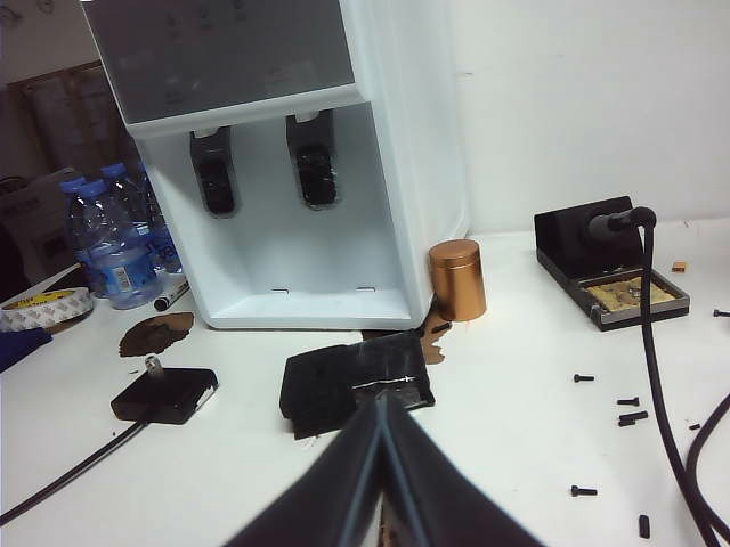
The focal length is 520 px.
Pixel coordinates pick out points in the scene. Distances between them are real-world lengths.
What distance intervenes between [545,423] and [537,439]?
0.59 inches

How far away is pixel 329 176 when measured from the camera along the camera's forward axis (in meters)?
0.427

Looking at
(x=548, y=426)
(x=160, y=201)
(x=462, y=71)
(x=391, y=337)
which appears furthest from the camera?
(x=462, y=71)

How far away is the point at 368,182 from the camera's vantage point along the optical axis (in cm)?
45.3

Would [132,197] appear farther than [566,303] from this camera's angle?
Yes

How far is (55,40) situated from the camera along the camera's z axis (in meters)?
1.791

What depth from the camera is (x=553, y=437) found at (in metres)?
0.321

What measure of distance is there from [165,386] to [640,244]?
16.71 inches

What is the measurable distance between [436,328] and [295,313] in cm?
14.2

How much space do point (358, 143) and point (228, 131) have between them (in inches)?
4.65

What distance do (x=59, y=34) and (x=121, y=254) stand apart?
1.609 metres

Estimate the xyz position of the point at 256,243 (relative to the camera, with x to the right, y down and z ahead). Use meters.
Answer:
(-0.119, -0.030, 0.534)

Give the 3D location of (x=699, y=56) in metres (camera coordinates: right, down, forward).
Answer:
(0.320, -0.211, 0.506)

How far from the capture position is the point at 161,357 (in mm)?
520

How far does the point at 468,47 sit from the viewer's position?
56.4cm

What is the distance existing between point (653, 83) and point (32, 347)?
736 millimetres

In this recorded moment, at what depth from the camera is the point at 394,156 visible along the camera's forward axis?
0.401 meters

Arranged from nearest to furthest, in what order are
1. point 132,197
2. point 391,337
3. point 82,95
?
point 391,337 < point 132,197 < point 82,95

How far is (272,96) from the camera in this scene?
40.0cm

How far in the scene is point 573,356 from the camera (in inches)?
15.25

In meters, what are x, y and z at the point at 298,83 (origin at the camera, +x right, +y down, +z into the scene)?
(-0.055, -0.141, 0.389)

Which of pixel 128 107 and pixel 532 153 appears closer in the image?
pixel 128 107
